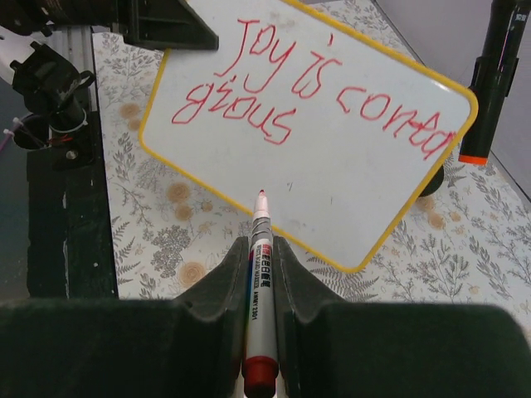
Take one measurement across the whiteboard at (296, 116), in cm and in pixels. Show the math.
Actual size ~ 27.7 cm
Edges: (183, 50), (421, 189)
Apparent size = sqrt((421 - 183)**2 + (189 - 50)**2) = 276 px
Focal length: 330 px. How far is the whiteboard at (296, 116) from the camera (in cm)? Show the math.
Depth = focal length * actual size / apparent size = 330 * 27.7 / 276 = 33.1 cm
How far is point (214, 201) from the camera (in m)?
0.549
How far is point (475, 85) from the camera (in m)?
0.403
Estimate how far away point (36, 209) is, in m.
0.525
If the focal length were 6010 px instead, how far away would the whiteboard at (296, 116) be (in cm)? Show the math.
Depth = focal length * actual size / apparent size = 6010 * 27.7 / 276 = 603.2 cm
